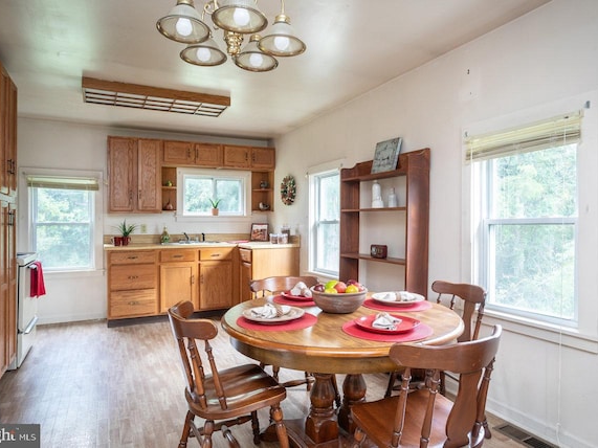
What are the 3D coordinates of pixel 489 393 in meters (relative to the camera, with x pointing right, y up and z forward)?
(1.29, -1.15, 2.54)

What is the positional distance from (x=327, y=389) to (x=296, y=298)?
54 cm

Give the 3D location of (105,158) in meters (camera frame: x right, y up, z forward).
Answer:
(-2.59, 0.88, 5.08)

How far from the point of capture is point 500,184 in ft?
8.48

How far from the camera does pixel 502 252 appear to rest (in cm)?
257

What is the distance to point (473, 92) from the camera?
264 cm

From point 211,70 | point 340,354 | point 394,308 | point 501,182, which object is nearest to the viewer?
point 340,354

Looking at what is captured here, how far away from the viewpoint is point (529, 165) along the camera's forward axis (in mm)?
2395

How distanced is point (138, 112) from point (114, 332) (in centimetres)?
260

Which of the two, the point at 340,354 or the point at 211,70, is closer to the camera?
the point at 340,354

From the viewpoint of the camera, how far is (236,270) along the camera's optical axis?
17.0 feet

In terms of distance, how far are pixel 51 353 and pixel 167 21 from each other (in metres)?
3.53

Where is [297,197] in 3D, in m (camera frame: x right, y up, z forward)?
(-0.01, 0.36, 5.13)

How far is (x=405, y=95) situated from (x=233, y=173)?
3199 mm

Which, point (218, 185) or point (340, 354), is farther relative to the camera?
point (218, 185)

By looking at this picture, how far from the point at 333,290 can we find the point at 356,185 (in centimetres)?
202

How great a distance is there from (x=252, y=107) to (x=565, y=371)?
3653 mm

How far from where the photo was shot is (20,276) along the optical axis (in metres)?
3.32

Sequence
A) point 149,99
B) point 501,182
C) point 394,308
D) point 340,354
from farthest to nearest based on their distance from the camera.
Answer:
point 149,99 > point 501,182 > point 394,308 > point 340,354

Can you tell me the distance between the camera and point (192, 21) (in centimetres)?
161

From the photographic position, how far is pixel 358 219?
3898 millimetres

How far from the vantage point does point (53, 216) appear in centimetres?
490

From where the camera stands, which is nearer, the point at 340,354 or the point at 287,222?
the point at 340,354
